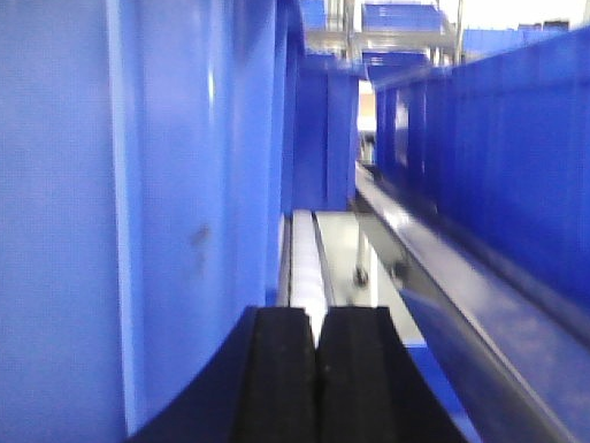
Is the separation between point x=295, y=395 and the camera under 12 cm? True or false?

True.

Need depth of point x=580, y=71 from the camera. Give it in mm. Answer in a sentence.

The camera is separated from point x=580, y=71 by 324 mm.

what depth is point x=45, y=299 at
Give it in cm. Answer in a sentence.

The range from the camera to point x=45, y=299 is 16 cm.

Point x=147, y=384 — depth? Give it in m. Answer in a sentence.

Point x=147, y=384 is at a depth of 0.17 m.

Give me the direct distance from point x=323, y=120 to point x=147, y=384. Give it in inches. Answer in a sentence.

The distance of point x=323, y=120 from point x=147, y=384 is about 20 in.

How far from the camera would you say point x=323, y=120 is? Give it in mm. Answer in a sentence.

The camera sees point x=323, y=120 at a depth of 643 mm.

